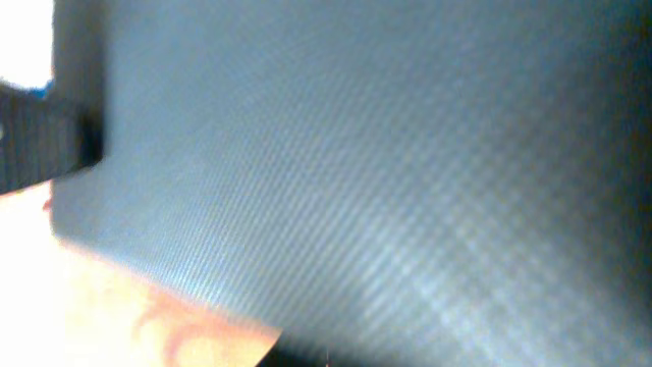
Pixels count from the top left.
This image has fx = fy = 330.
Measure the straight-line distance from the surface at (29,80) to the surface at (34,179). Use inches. Around 43.7 inches.
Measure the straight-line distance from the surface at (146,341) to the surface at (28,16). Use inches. Around 36.5 inches.
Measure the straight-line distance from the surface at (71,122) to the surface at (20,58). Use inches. Around 43.1 inches.
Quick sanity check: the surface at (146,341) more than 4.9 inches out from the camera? Yes.
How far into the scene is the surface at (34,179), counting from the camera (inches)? Around 2.8 inches.
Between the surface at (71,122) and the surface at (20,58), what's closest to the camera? The surface at (71,122).
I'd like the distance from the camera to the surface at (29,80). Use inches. Around 34.3 inches.
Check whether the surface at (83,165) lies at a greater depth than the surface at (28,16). No.
